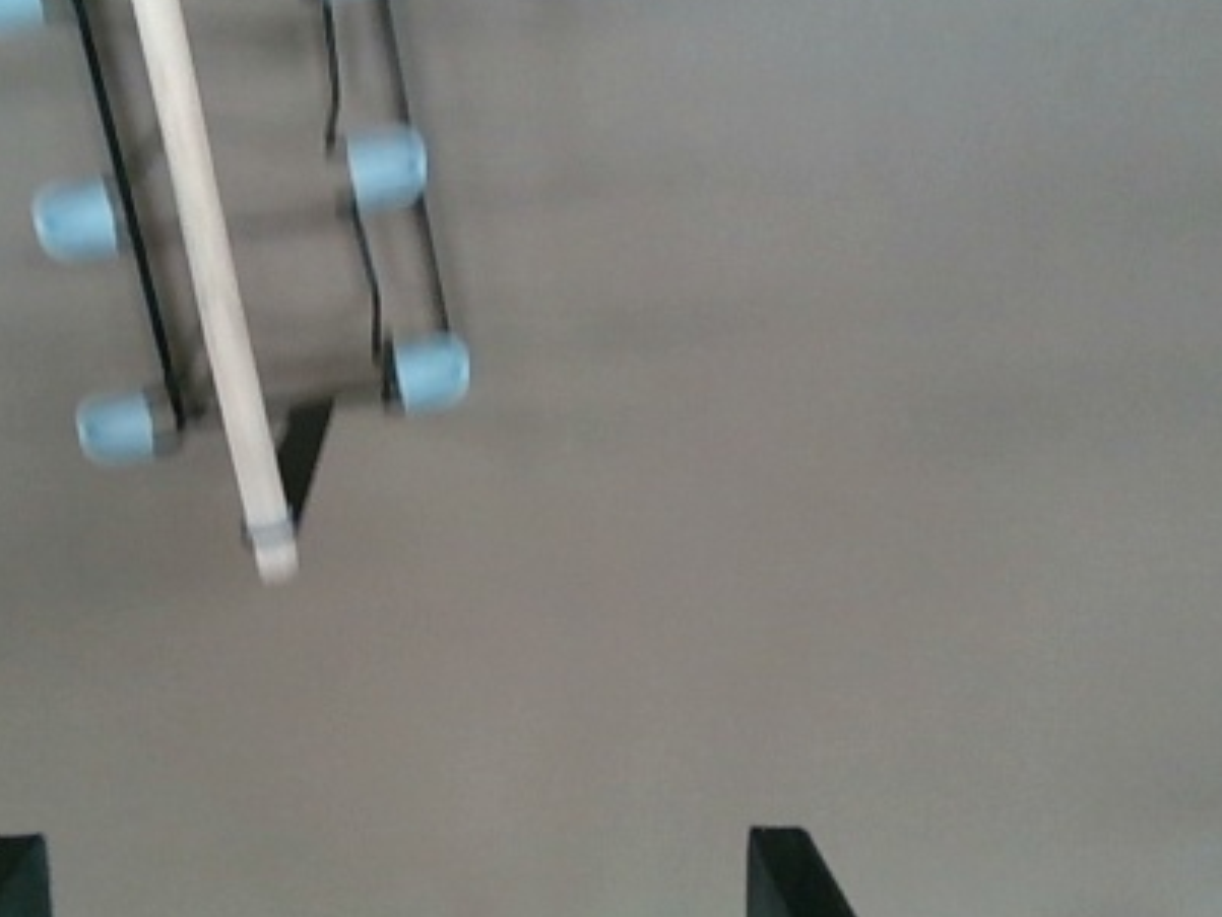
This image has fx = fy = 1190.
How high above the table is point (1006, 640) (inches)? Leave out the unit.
0.0

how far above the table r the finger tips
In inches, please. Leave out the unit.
15.4

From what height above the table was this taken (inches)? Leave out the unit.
21.0

